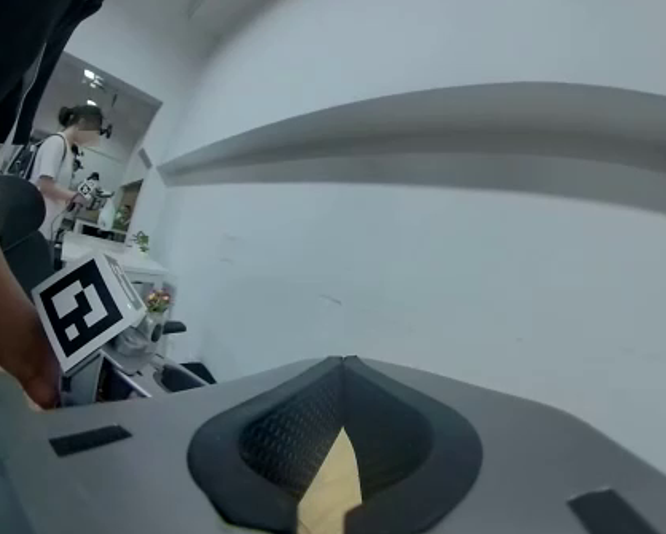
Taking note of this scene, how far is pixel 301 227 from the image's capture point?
0.775 meters

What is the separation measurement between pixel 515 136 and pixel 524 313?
1.263 ft

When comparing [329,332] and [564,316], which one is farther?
[329,332]

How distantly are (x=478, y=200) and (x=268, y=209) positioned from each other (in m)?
0.713

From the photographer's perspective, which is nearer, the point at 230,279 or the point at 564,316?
the point at 564,316

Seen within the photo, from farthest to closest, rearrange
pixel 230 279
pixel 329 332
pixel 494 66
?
pixel 230 279, pixel 329 332, pixel 494 66

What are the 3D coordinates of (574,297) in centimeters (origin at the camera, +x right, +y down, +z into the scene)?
(45.7, 7.4, 33.7)

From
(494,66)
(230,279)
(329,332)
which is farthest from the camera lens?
(230,279)

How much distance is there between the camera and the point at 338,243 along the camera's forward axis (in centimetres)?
68.6

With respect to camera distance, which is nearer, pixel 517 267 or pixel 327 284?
pixel 517 267

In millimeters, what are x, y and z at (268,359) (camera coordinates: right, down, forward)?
(-219, 314, 796)

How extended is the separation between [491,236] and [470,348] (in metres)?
0.241

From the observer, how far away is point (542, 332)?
366 mm

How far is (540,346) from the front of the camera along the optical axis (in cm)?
36.3

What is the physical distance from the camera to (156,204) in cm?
172.7

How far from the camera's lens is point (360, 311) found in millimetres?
628

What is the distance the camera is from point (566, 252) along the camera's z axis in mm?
354

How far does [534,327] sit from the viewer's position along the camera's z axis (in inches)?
14.88

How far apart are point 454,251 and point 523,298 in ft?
0.580

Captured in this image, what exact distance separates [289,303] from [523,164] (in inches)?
29.40

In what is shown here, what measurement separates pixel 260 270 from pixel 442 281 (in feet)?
2.079

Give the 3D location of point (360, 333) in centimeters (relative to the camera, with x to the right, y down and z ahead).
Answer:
(7.1, 17.5, 61.9)

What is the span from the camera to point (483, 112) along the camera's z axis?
371 millimetres
